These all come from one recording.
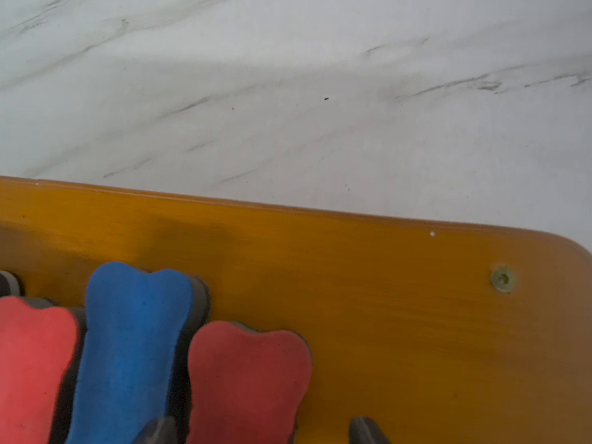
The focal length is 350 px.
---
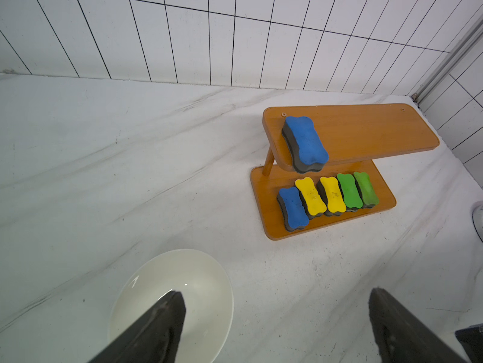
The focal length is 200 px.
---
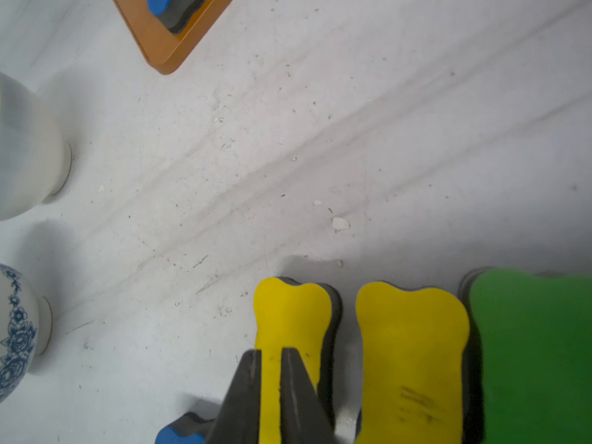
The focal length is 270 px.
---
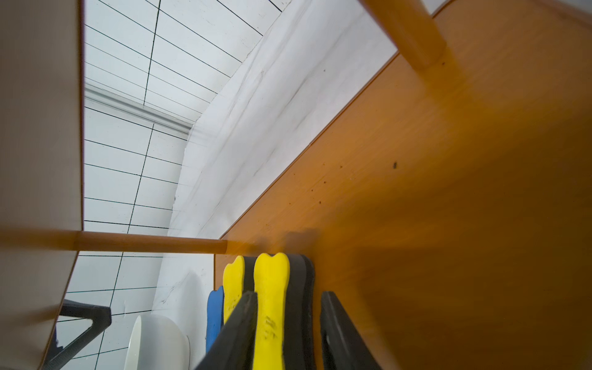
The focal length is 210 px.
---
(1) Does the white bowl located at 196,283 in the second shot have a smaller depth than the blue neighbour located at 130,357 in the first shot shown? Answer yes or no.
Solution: No.
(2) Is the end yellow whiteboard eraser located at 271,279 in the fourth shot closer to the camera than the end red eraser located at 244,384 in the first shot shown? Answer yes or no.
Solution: No.
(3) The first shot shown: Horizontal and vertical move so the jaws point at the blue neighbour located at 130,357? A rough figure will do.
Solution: 4 cm left / 1 cm up.
